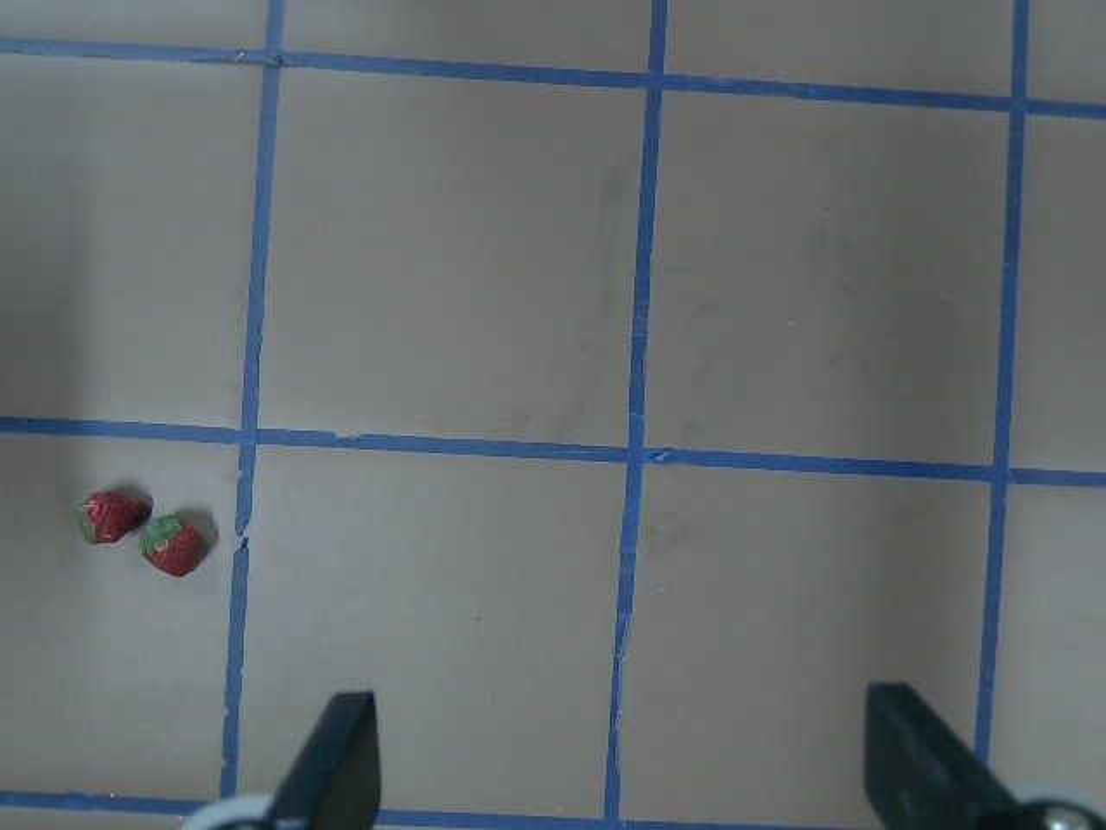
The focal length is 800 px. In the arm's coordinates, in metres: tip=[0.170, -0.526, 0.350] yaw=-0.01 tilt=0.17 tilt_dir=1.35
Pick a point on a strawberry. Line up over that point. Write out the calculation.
Strawberry: at (109, 517)
Going straight down, the gripper lands at: (563, 541)
Gap right in the image ≈ -0.273 m
Gap up in the image ≈ 0.023 m
Image right, in the arm's axes = (cos(yaw), sin(yaw)) = (cos(-0.01), sin(-0.01)) = (1.000, -0.010)
Image up, in the arm's axes = (-sin(yaw), cos(yaw)) = (0.010, 1.000)
Move = gap right · image right + gap up · image up = -0.273 · (1.000, -0.010) + 0.023 · (0.010, 1.000) = (-0.273, 0.026) m
Target = tip + move = (0.170, -0.526) + (-0.273, 0.026) = (-0.103, -0.500) m
Distance to move = √((-0.273)² + 0.026²) = 0.274 m
Lined up already (within 0.02 m)? 0.274 ≥ 0.02, so no
